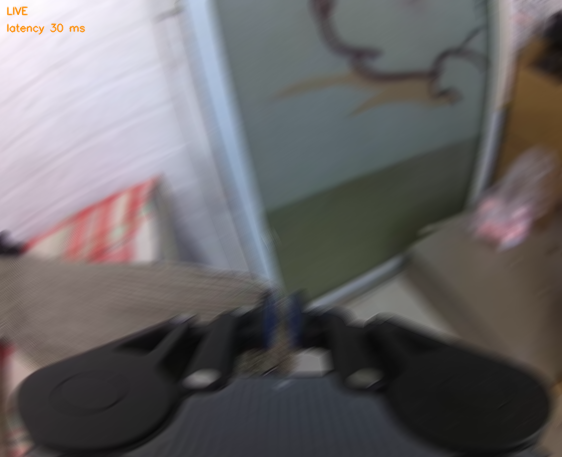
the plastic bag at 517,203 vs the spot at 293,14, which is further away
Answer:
the plastic bag at 517,203
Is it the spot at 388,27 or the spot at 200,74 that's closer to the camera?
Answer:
the spot at 200,74
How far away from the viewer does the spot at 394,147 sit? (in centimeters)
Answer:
62.8 centimeters
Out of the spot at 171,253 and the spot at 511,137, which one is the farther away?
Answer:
the spot at 511,137
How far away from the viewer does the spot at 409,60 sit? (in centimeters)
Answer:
49.5 centimeters
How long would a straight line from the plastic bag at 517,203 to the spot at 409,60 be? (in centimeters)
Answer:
59.5 centimeters
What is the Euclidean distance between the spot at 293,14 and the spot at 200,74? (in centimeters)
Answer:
19.2 centimeters
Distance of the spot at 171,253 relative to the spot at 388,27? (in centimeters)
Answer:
58.0 centimeters
